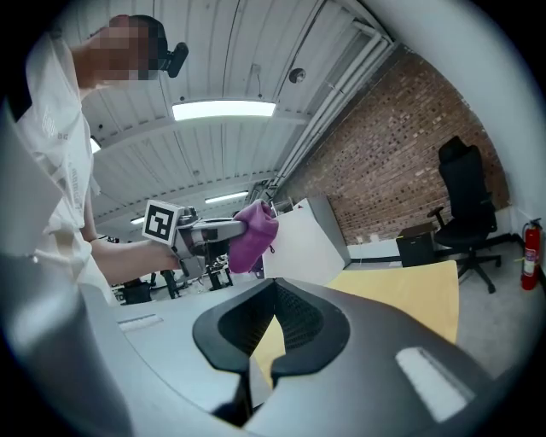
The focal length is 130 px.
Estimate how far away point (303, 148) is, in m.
2.393
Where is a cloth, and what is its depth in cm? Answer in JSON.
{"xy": [253, 235], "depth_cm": 23.7}
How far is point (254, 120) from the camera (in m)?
1.653
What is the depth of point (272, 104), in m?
1.308
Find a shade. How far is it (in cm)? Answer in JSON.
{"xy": [301, 242], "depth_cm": 26.7}
